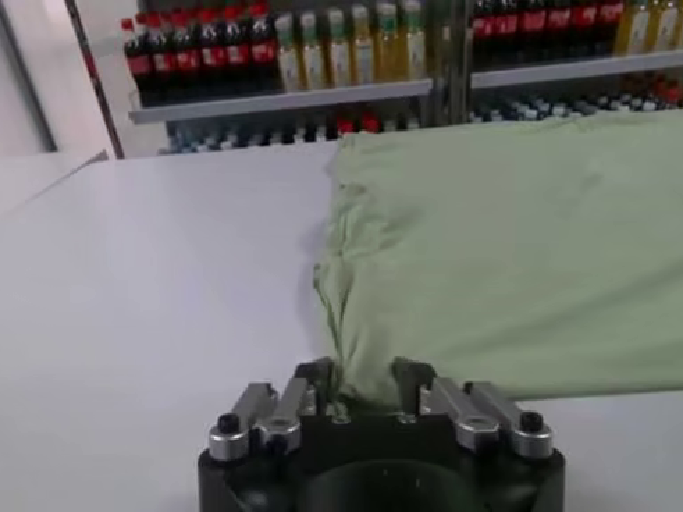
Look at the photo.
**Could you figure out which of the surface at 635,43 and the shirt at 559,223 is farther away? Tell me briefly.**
The surface at 635,43, it's more distant.

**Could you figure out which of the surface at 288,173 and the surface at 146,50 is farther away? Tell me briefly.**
The surface at 146,50, it's more distant.

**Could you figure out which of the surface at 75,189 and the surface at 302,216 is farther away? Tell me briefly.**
The surface at 75,189, it's more distant.

